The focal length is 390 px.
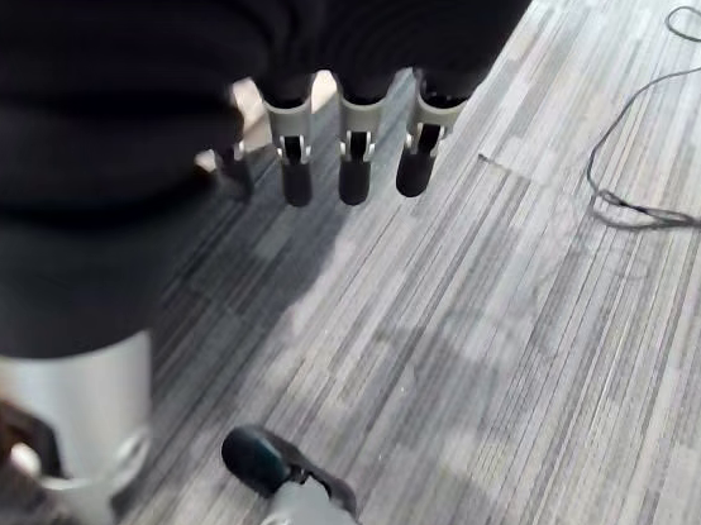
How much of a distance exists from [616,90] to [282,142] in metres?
0.889

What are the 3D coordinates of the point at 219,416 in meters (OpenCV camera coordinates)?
(-0.184, 0.217, 0.547)

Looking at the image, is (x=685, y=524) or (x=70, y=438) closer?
(x=70, y=438)

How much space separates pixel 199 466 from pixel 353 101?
0.543 meters

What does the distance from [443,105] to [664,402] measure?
666 mm

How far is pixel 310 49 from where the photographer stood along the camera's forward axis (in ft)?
0.256

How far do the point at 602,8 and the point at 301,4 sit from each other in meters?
1.150

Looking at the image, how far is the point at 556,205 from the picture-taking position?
0.704 meters

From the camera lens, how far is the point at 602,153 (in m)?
0.752

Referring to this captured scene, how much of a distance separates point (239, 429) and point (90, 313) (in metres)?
0.454

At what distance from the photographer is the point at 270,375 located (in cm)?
57.2

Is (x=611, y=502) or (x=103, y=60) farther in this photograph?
(x=611, y=502)

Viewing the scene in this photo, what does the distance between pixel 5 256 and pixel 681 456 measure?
753 mm

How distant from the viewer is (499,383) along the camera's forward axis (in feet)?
1.897

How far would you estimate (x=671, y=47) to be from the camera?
87.2 cm

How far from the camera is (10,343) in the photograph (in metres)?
0.122

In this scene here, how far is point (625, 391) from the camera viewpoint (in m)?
0.576

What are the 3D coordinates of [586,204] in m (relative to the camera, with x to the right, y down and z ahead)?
(0.414, -0.101, 0.706)

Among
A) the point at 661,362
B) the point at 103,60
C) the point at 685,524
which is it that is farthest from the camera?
the point at 661,362

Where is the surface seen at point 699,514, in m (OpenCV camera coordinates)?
(0.464, 0.336, 0.514)

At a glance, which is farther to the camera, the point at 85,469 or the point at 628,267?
the point at 628,267

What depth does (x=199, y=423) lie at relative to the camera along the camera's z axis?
54.3 centimetres

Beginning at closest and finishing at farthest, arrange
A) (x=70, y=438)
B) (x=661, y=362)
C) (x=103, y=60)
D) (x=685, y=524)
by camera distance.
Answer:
(x=103, y=60) < (x=70, y=438) < (x=685, y=524) < (x=661, y=362)
